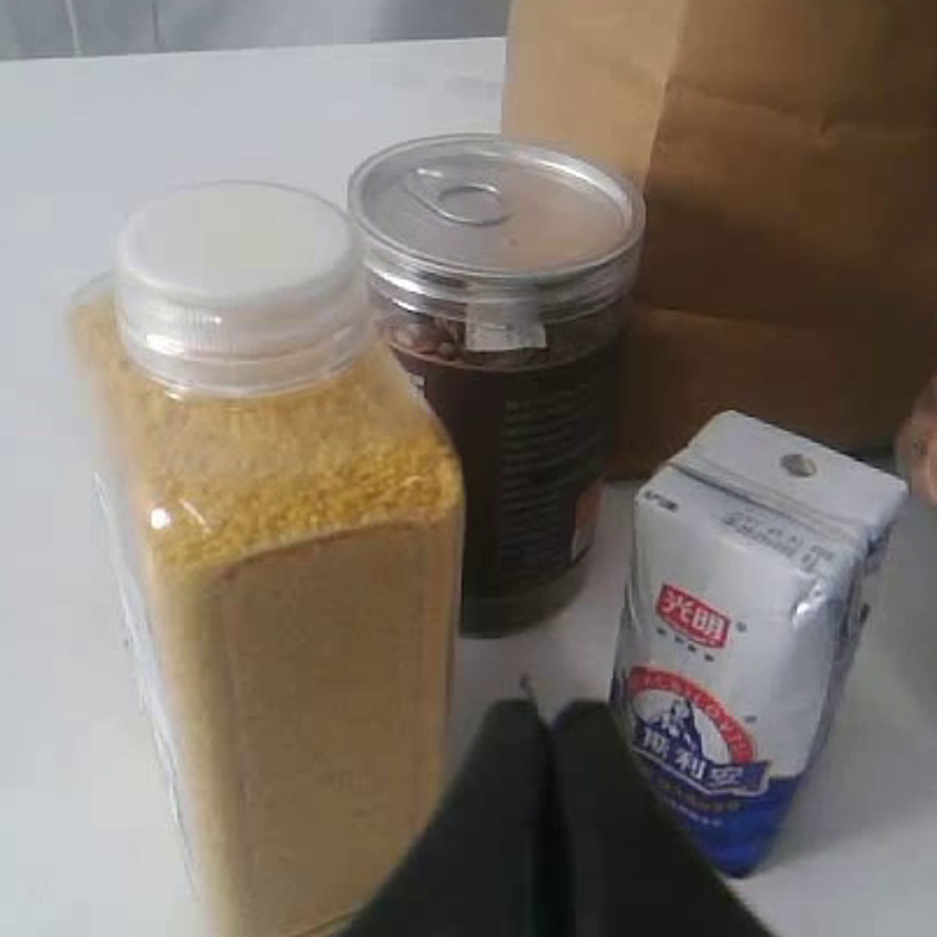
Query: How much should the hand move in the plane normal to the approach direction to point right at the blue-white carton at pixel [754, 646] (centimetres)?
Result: Move 4.2 centimetres right and 4.0 centimetres down.
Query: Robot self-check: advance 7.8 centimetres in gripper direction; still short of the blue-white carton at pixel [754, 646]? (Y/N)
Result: Y
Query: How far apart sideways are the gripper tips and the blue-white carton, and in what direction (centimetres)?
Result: That's 4.2 centimetres right.
